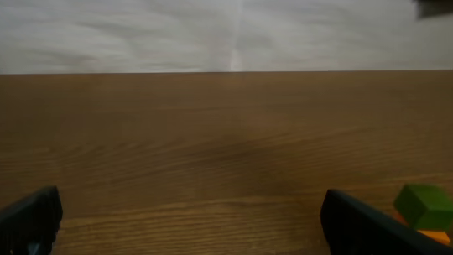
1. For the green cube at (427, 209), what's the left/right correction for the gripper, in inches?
Right: 7.7 in
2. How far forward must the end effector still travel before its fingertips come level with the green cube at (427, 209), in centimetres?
About 9.6 cm
